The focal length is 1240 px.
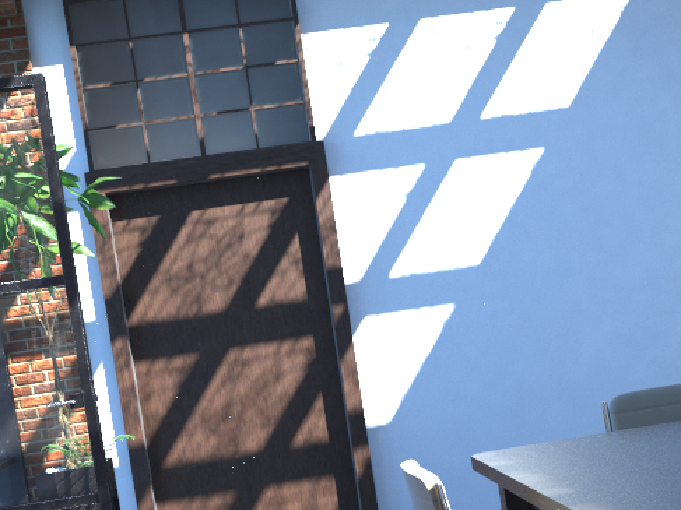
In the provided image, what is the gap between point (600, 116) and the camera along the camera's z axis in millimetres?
7606

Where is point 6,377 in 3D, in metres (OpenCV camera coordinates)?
(-1.26, 0.46, 4.65)

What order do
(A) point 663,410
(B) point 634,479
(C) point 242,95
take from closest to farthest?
(B) point 634,479 < (A) point 663,410 < (C) point 242,95

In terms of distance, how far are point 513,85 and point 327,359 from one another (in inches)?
78.4

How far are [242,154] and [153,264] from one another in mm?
840

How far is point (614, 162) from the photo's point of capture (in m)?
7.60

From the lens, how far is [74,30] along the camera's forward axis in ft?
24.0

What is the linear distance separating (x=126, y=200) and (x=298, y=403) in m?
1.57

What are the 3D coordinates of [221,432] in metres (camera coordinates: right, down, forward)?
(-0.71, 1.06, 7.35)

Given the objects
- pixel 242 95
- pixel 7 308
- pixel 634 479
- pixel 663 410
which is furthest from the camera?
pixel 242 95

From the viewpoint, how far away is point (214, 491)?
24.0 feet

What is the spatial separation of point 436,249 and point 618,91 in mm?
1470

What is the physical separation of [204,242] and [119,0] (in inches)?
57.7

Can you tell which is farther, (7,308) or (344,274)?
(344,274)

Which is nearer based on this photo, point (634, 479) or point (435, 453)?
point (634, 479)

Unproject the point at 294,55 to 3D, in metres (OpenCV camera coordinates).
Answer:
(-0.27, -1.16, 7.42)

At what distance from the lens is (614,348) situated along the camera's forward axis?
7.53m

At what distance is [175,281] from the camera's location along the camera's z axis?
24.2ft

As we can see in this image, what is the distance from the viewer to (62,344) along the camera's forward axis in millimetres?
4677

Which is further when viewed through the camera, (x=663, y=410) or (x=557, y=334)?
(x=557, y=334)

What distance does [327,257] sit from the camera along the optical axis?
7.32 metres

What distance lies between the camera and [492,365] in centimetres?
746

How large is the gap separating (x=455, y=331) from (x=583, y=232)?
992 mm
